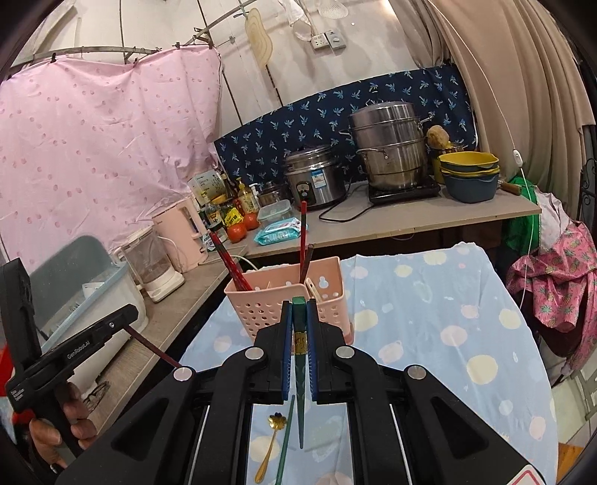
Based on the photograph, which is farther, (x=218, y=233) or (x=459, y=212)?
(x=218, y=233)

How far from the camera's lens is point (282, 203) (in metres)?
1.027

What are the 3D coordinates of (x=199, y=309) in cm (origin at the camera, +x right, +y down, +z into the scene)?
(-27.6, 16.2, 58.2)

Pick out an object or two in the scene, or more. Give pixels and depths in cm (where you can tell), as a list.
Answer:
- pink caddy (261, 310): 35.8 cm
- dotted cloth (429, 317): 35.3 cm
- green chopstick (300, 373)

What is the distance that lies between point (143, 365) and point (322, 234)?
64.4 centimetres

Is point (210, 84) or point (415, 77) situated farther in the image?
point (210, 84)

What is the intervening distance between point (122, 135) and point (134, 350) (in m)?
0.847

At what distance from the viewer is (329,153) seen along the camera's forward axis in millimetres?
929

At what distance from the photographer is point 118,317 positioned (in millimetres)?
163

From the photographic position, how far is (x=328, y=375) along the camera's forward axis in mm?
70

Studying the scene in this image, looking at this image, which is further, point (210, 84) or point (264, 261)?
point (210, 84)

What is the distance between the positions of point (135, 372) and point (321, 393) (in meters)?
0.526

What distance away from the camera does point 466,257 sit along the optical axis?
1.474 ft

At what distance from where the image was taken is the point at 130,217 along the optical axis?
0.738 meters

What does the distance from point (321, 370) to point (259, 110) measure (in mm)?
1433

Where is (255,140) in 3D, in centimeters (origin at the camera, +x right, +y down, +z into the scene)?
(-25.5, -62.2, 119.2)

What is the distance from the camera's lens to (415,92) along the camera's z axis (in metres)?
0.828

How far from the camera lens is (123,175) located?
0.692 metres
